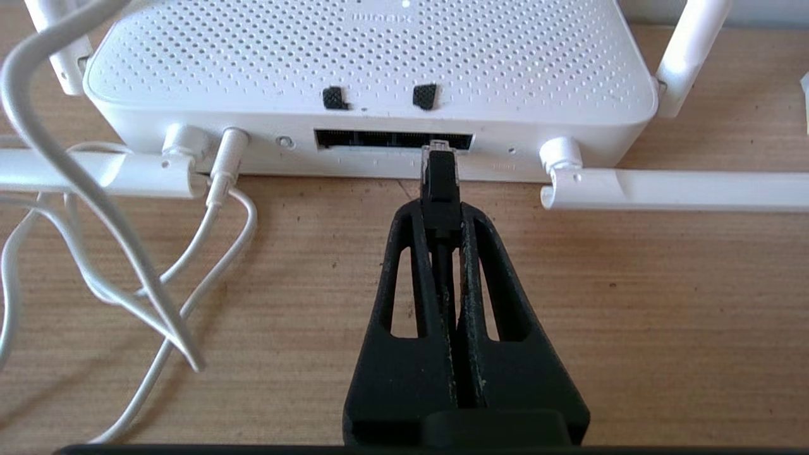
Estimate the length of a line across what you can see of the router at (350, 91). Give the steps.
Real size ≈ 19.6 cm
Endpoints: (85, 91), (657, 91)
Apparent size = 657 − 85 = 572 px
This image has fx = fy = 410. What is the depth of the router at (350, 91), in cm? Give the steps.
Depth = focal length × real size ÷ apparent size = 410 × 19.6 ÷ 572 = 14.0 cm
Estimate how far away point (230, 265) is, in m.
0.143
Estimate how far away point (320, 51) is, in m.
0.143
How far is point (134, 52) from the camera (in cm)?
14.1
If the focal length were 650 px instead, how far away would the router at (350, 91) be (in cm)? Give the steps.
Depth = focal length × real size ÷ apparent size = 650 × 19.6 ÷ 572 = 22.3 cm
